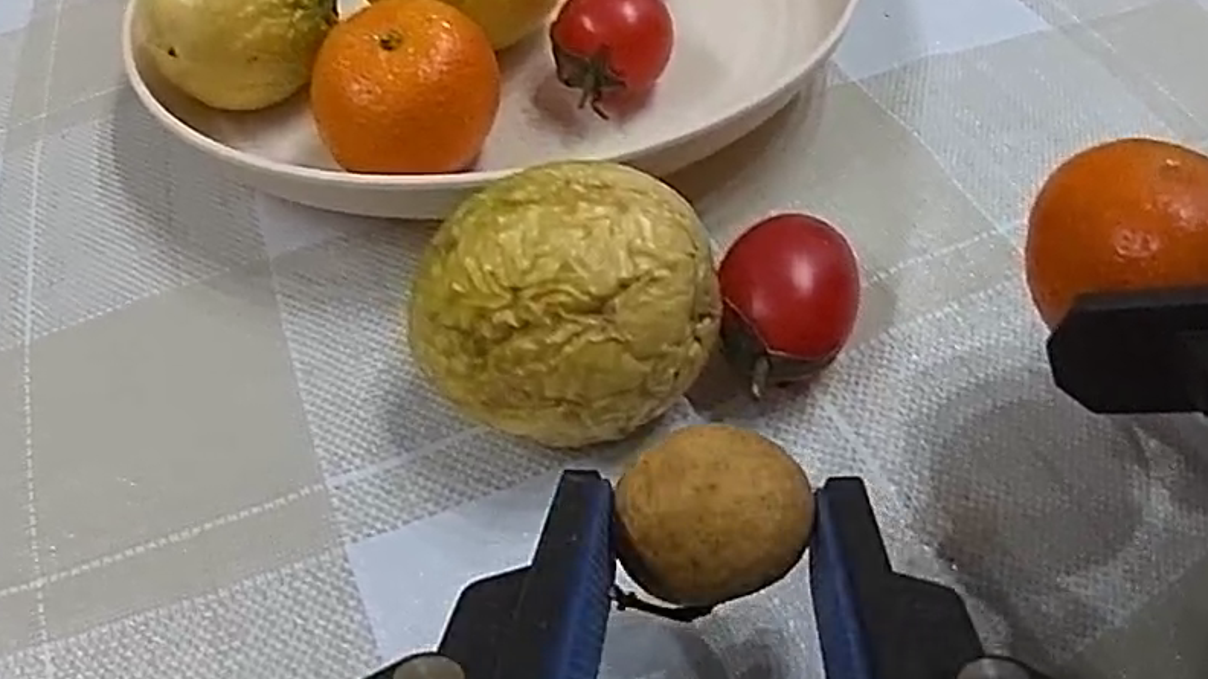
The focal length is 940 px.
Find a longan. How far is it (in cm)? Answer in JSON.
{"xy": [714, 534], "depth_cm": 11.8}
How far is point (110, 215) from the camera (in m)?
0.22
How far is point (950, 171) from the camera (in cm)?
25.2
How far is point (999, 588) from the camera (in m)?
0.17
